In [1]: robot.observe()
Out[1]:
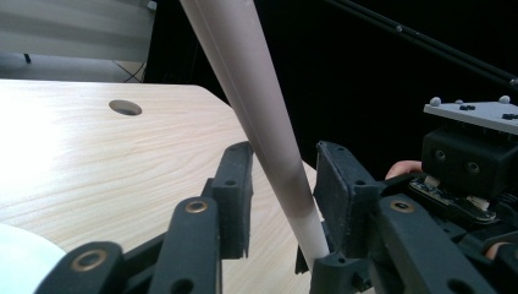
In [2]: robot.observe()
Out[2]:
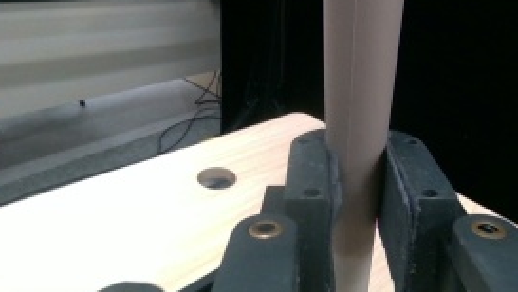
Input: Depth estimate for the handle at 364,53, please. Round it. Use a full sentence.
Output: From the viewpoint of this photo, the handle at 364,53 is 8 centimeters away.
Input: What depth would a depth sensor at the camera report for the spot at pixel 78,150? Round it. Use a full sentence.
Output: Seen from the camera, the spot at pixel 78,150 lies at a depth of 179 centimeters.
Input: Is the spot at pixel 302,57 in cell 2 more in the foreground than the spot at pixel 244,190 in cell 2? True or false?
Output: false
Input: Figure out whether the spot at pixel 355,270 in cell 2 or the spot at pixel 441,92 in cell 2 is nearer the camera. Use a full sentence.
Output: Comparing the spot at pixel 441,92 in cell 2 and the spot at pixel 355,270 in cell 2, the smaller distance from the camera belongs to the spot at pixel 355,270 in cell 2.
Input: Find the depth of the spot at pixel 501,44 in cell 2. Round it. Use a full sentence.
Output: Along the camera's viewing axis, the spot at pixel 501,44 in cell 2 is 106 centimeters out.
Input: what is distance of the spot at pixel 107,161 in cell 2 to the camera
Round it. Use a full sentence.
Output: The camera sees the spot at pixel 107,161 in cell 2 at a depth of 174 centimeters.
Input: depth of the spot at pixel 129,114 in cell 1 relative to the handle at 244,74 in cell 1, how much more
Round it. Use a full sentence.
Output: The depth of the spot at pixel 129,114 in cell 1 exceeds that of the handle at 244,74 in cell 1 by 36 centimeters.
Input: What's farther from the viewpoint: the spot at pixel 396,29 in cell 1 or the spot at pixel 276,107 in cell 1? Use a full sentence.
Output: For the spot at pixel 396,29 in cell 1 versus the spot at pixel 276,107 in cell 1, the deeper object is the spot at pixel 396,29 in cell 1.
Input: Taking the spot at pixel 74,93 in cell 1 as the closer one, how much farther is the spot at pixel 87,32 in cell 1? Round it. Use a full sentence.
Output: Behind the spot at pixel 74,93 in cell 1, at a greater camera distance, sits the spot at pixel 87,32 in cell 1, by 100 centimeters.
